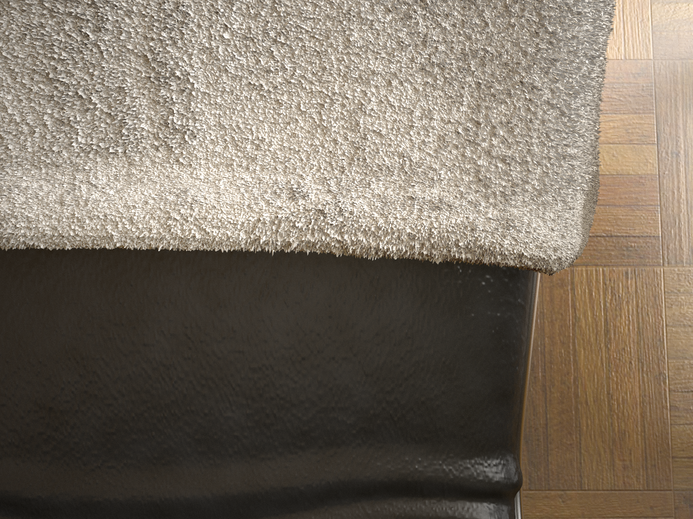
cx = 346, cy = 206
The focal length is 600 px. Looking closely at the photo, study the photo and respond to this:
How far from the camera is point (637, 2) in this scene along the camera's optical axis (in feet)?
2.48

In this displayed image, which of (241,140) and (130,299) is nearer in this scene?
(241,140)

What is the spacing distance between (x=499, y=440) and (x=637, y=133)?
19.7 inches

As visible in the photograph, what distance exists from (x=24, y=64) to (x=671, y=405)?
2.47 ft

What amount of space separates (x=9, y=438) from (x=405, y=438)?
0.82 feet

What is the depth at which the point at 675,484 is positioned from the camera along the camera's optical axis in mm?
702

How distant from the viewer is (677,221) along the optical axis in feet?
2.40

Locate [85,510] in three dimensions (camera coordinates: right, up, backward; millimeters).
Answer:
(-170, -199, -390)

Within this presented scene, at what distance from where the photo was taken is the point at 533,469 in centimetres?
70

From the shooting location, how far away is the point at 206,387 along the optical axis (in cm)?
37

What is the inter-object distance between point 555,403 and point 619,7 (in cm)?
50

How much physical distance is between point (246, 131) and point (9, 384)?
225mm

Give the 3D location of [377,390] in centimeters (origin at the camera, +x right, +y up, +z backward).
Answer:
(2, -11, -37)

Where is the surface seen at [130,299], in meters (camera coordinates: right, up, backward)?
(-0.13, -0.05, -0.35)

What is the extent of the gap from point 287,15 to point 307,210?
10 centimetres

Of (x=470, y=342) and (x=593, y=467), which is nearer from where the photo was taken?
(x=470, y=342)

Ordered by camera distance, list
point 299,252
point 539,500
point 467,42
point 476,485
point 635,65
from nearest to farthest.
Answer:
1. point 467,42
2. point 299,252
3. point 476,485
4. point 539,500
5. point 635,65

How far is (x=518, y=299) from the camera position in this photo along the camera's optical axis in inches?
14.1

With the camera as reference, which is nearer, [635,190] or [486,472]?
[486,472]

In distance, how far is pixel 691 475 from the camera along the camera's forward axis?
0.70 m

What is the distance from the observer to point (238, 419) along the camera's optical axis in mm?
374

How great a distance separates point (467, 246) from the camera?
12.3 inches

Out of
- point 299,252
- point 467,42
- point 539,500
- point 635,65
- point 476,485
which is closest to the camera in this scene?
point 467,42
